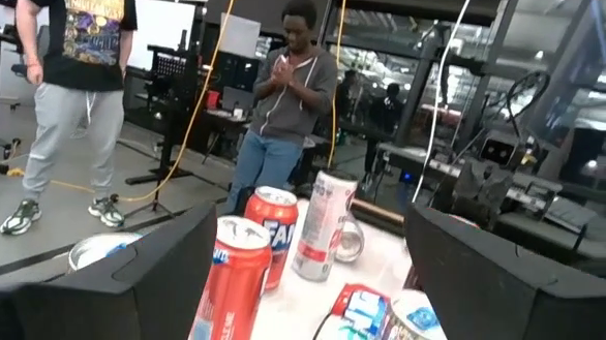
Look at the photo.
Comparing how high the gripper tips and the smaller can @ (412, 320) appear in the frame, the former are higher.
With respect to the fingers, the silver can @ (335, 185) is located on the right.
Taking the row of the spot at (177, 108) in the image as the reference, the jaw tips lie below it.
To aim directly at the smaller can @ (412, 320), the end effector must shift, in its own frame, down.
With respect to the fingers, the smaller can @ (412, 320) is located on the right.
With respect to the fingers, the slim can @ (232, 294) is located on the left.
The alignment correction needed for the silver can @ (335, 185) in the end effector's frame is 65 mm right and 133 mm down.
